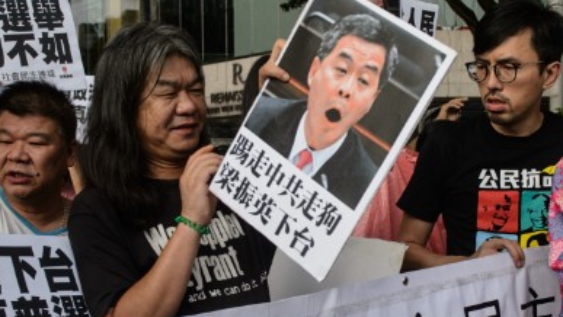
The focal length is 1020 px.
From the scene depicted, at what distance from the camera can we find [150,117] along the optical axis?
2.51 metres

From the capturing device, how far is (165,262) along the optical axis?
2.25m

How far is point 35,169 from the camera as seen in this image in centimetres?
307

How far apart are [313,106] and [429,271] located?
0.71 meters

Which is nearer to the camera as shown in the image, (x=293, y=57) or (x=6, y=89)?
(x=293, y=57)

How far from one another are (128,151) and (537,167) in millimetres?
1412

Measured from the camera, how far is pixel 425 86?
2.24 meters

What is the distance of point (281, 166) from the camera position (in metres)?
2.31

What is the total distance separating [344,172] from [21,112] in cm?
128

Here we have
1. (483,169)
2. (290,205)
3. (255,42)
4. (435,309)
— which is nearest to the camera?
(290,205)

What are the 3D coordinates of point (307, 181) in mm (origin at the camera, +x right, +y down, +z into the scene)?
(58, 50, 2264)

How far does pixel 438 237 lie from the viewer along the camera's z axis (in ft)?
12.4

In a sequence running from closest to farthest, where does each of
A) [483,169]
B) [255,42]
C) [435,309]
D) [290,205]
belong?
[290,205] → [435,309] → [483,169] → [255,42]

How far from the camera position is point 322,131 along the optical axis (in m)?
2.30

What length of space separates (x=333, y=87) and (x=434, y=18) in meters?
3.49

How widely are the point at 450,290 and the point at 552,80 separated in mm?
936

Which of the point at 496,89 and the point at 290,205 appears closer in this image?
the point at 290,205

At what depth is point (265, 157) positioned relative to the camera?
7.63ft

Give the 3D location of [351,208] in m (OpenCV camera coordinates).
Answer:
(0.15, 0.11, 2.20)

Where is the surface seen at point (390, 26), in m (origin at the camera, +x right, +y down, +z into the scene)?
(0.24, -0.29, 2.29)

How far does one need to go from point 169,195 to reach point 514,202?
1.25 meters

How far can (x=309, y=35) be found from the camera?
2388 mm

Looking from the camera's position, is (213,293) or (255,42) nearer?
(213,293)
